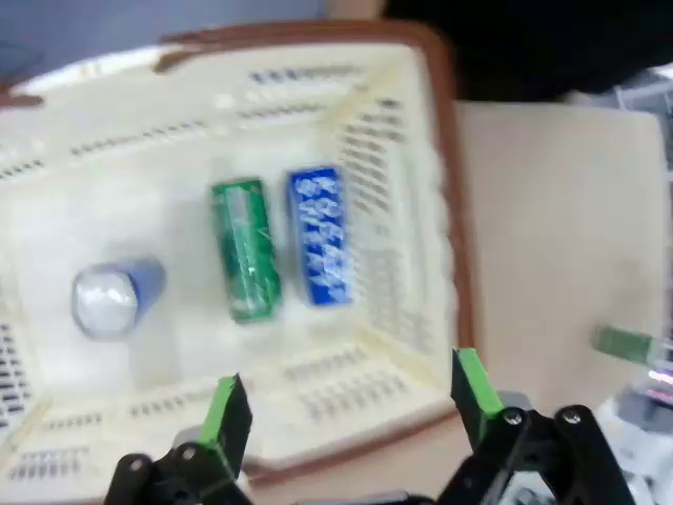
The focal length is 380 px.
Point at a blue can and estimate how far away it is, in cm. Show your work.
Position in the image: (318, 236)
Edge pixels: (312, 168), (324, 305)
Size in the image = √((324 - 312)² + (305 - 168)²) = 138 px
Real size ≈ 12.6 cm
Distance = focal length · real size / size in the image = 380 · 12.6 / 138 = 34.7 cm
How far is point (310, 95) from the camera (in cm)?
28.0
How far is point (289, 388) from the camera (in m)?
0.31
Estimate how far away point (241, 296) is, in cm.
32.9
